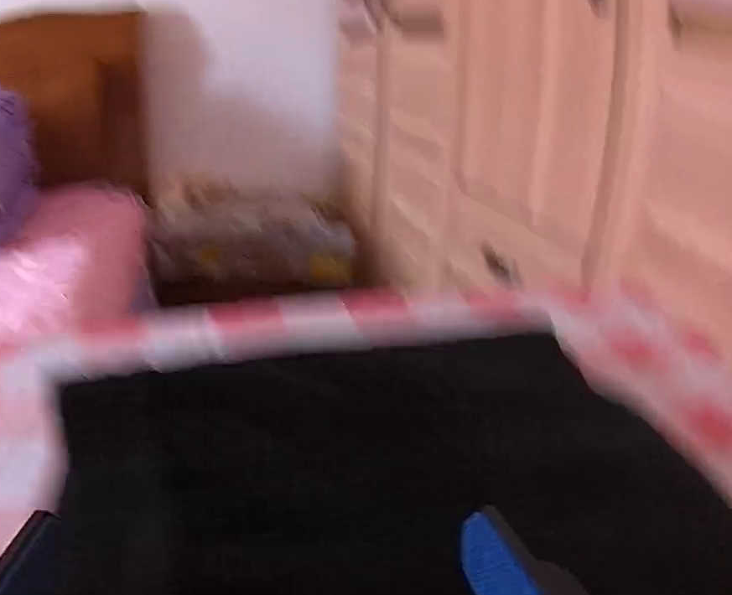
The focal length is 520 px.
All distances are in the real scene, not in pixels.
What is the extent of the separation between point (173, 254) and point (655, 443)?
126.1 cm

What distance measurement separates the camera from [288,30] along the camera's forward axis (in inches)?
59.43

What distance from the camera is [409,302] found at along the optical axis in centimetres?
47.3

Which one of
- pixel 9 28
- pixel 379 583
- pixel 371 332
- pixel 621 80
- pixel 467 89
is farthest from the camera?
pixel 9 28

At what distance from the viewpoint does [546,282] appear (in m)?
0.790

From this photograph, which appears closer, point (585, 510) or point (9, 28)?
point (585, 510)

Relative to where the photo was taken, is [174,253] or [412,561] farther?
[174,253]

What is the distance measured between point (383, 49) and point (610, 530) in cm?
128.6

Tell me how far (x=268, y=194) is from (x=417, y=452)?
1.533m

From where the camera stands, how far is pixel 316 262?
141.3 centimetres

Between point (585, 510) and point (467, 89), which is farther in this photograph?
point (467, 89)

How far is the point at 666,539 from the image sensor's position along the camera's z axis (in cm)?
19.2

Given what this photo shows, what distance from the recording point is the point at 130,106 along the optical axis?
1351 millimetres

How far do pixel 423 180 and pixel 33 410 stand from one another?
99.3 cm

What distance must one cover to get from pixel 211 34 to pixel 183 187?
514 mm

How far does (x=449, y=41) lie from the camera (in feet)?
3.130

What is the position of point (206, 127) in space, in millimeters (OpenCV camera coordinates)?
(-484, -558, 1545)

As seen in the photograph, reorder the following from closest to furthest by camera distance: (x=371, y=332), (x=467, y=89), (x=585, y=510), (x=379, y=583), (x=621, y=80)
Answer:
(x=379, y=583), (x=585, y=510), (x=371, y=332), (x=621, y=80), (x=467, y=89)

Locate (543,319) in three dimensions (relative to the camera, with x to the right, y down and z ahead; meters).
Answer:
(0.168, 0.016, 0.469)

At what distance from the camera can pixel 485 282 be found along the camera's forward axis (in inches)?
37.65

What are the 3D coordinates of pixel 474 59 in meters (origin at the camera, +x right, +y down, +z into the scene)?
(0.217, -0.447, 0.887)

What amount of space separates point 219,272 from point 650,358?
1137 millimetres

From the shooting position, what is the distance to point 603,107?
62.1 cm
